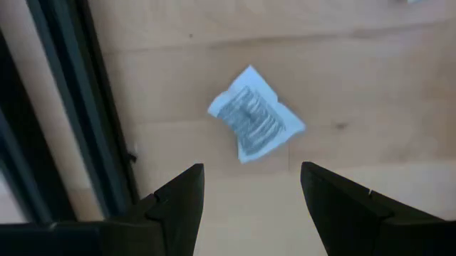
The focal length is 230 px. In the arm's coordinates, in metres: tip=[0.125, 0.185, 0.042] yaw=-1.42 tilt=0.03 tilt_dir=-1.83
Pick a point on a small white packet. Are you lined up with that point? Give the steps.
Small white packet: at (263, 123)
Going straight down, the gripper lands at: (243, 137)
Error right in the image ≈ 0.014 m
Error up in the image ≈ 0.009 m
Image right, in the arm's axes = (cos(yaw), sin(yaw)) = (cos(-1.42), sin(-1.42)) = (0.150, -0.989)
Image up, in the arm's axes = (-sin(yaw), cos(yaw)) = (0.989, 0.150)
Move = error right × image right + error up × image up = 0.014 × (0.150, -0.989) + 0.009 × (0.989, 0.150) = (0.011, -0.012) m
New position = tip + move = (0.125, 0.185) + (0.011, -0.012) = (0.136, 0.173) m
Distance to move = √(0.011² + (-0.012)²) = 0.016 m
Lined up (within 0.02 m)? 0.016 < 0.02, so yes
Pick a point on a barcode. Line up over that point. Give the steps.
Barcode: at (247, 114)
Going straight down, the gripper lands at: (243, 137)
Error right in the image ≈ 0.002 m
Error up in the image ≈ 0.015 m
Image right, in the arm's axes = (cos(yaw), sin(yaw)) = (cos(-1.42), sin(-1.42)) = (0.150, -0.989)
Image up, in the arm's axes = (-sin(yaw), cos(yaw)) = (0.989, 0.150)
Move = error right × image right + error up × image up = 0.002 × (0.150, -0.989) + 0.015 × (0.989, 0.150) = (0.015, 0.000) m
New position = tip + move = (0.125, 0.185) + (0.015, 0.000) = (0.140, 0.185) m
Distance to move = √(0.015² + 0.000²) = 0.015 m
Lined up to begin with (within 0.02 m)? 0.015 < 0.02, so yes
